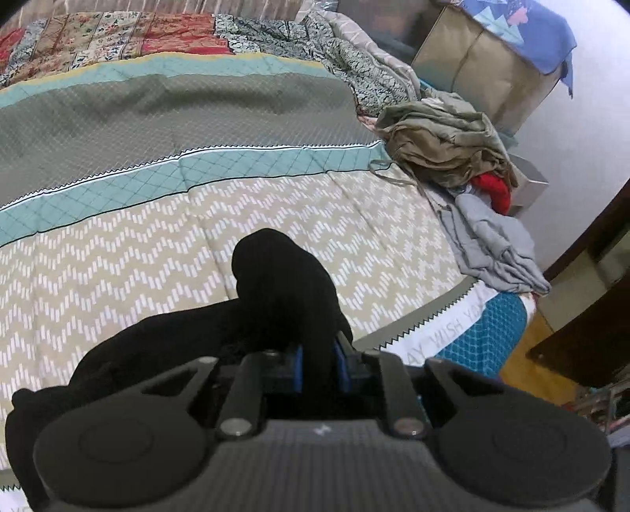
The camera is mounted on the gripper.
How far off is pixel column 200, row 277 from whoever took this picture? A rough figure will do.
28 centimeters

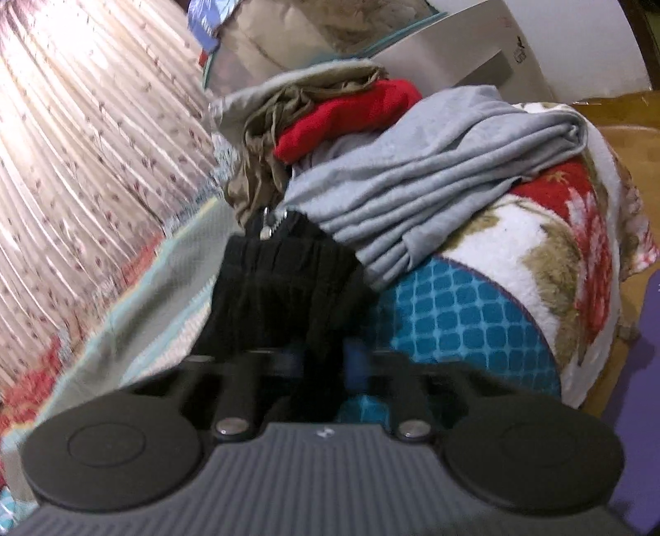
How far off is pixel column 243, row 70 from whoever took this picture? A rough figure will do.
78 centimeters

